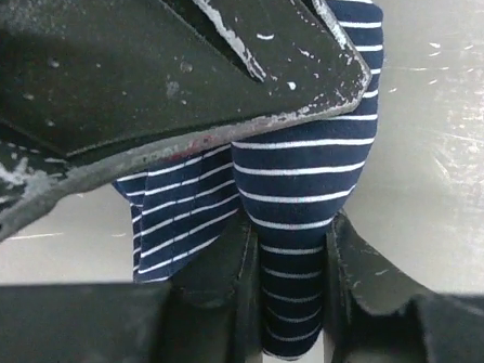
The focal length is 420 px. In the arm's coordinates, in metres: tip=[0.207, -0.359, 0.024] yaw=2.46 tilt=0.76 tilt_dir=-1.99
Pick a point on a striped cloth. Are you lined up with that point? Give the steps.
Striped cloth: at (290, 177)
Going straight down, the gripper lands at: (301, 204)
Gap right in the picture ~ 0.010 m, after correcting for the viewing angle (in raw pixels, the point is left of the landing spot)
Gap up in the picture ~ 0.020 m
Picture right, in the arm's axes = (cos(yaw), sin(yaw)) = (cos(2.46), sin(2.46)) = (-0.777, 0.630)
Picture up, in the arm's axes = (-sin(yaw), cos(yaw)) = (-0.630, -0.777)
Move = gap right * picture right + gap up * picture up = 0.010 * (-0.777, 0.630) + 0.020 * (-0.630, -0.777) = (-0.020, -0.009) m
Goal = tip + move = (0.207, -0.359) + (-0.020, -0.009) = (0.187, -0.368) m
Distance to move = sqrt((-0.020)**2 + (-0.009)**2) = 0.022 m
Lined up (within 0.02 m)? 0.022 >= 0.02, so no
